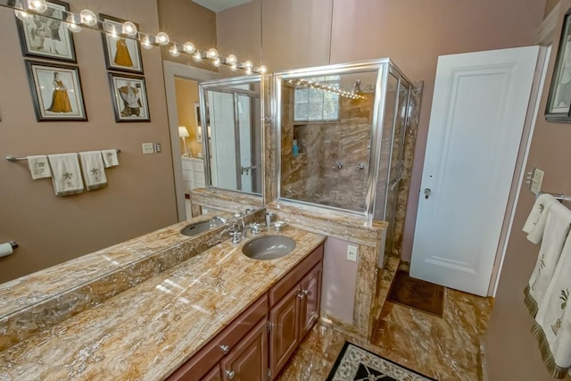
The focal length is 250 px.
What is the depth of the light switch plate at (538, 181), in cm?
123.3
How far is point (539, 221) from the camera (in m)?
0.98
